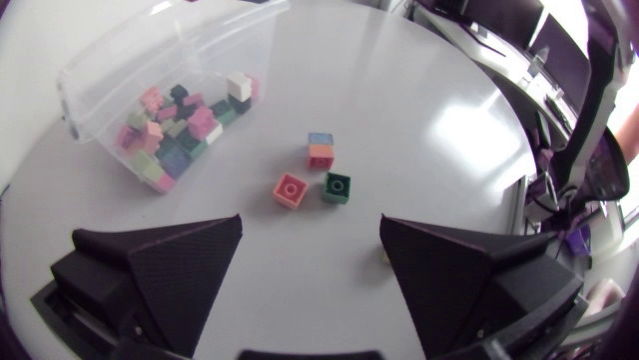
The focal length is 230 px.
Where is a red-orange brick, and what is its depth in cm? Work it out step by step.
Pixel: (290, 189)
Opposite edges: (282, 204), (296, 177)
Span in the image = √((296 - 282)² + (204 - 177)²) = 30 px
True span ≈ 3.7 cm
Depth = focal length · true span / span in the image = 230 · 3.7 / 30 = 28.4 cm
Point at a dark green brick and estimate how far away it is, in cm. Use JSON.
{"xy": [336, 186], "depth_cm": 28.1}
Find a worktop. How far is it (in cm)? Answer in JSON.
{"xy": [429, 120], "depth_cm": 39.8}
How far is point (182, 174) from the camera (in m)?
0.273
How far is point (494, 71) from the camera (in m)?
0.704
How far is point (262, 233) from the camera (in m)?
0.252
